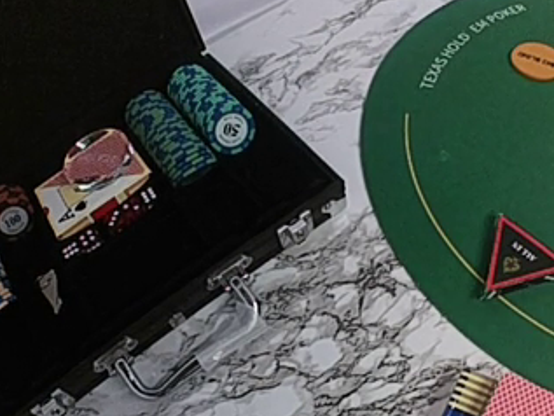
sensor-to-pixel x=30, y=28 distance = 44 centimetres
pixel x=313, y=270 depth (from camera) = 41 centimetres
sensor-to-pixel x=95, y=191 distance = 46 centimetres
estimated depth of pixel x=318, y=366 = 37 centimetres
